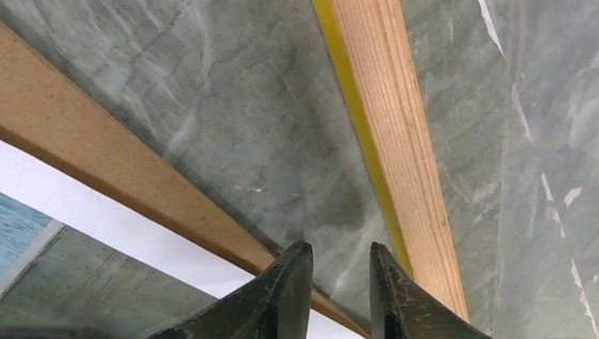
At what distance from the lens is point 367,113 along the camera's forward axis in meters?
0.137

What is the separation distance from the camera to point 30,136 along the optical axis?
0.120m

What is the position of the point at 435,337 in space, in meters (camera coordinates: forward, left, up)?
(0.072, -0.022, -0.027)

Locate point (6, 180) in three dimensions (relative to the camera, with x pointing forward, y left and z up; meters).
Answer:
(0.123, 0.071, -0.003)

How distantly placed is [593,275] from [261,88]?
0.182m

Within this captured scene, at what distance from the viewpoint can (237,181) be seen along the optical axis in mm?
140

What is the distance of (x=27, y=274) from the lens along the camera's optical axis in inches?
5.35

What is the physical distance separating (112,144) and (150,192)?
16mm

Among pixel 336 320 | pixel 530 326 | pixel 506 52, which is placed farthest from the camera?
pixel 530 326

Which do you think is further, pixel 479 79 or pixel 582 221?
pixel 582 221

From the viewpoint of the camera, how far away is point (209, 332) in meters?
0.079

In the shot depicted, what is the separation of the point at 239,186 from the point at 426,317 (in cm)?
7.5

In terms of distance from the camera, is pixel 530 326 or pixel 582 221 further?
pixel 530 326

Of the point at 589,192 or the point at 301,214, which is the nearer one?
the point at 301,214

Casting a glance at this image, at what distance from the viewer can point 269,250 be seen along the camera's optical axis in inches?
6.09

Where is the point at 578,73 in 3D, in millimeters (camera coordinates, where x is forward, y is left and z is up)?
(147, -94, 33)

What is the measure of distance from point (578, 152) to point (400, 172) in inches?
2.89

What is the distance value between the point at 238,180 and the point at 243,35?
0.042 m

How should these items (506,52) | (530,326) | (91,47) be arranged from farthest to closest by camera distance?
(530,326)
(506,52)
(91,47)

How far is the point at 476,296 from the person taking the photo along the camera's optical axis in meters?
0.190

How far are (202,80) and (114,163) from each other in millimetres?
32

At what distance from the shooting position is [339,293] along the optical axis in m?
0.171

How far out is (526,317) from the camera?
0.205m
